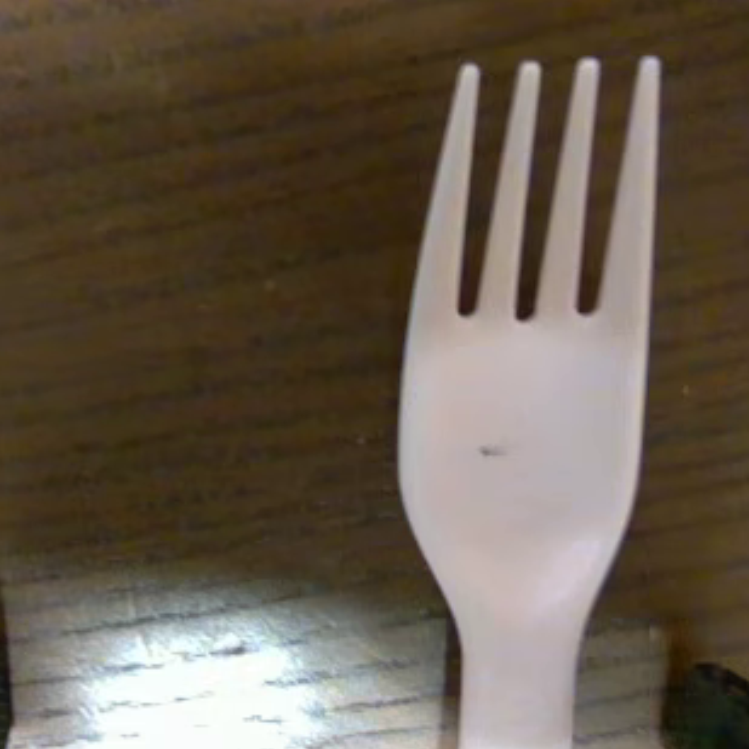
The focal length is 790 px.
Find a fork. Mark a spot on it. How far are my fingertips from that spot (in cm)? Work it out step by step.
Where the fingertips would meet: pixel (330, 719), depth ~ 9.5 cm
Fork: pixel (524, 386), depth ~ 8.6 cm
Forward = object depth - fingertip depth = 8.6 - 9.5 = -0.9 cm
Right of the fingertips ~ 2.1 cm
Down from the fingertips ~ -4.0 cm
Distance = sqrt(forward**2 + right**2 + down**2) = sqrt((-0.9)**2 + 2.1**2 + (-4.0)**2) = 4.6 cm
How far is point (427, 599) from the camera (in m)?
0.09
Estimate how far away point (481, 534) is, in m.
0.09
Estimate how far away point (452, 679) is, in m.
0.10
